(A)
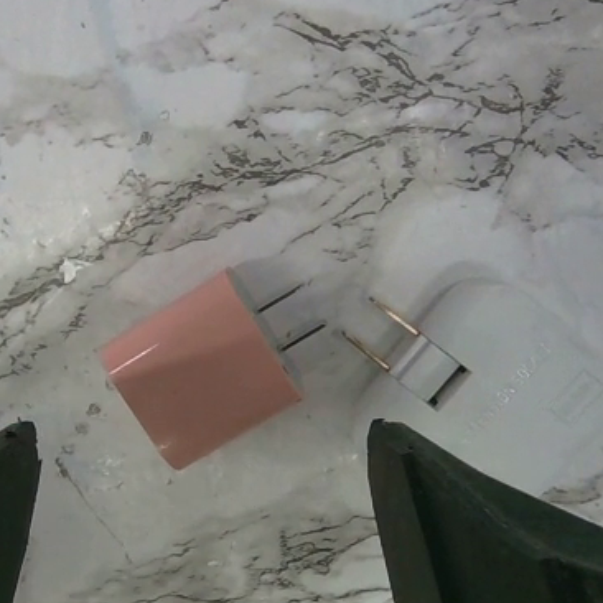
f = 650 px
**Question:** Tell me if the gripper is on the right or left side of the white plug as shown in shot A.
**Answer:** left

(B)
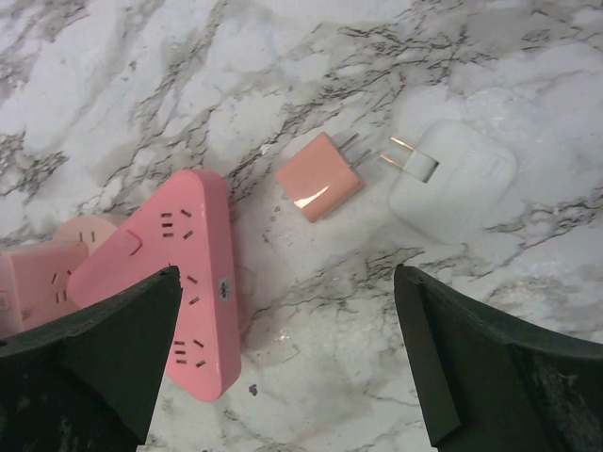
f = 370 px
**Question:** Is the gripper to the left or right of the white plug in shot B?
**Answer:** left

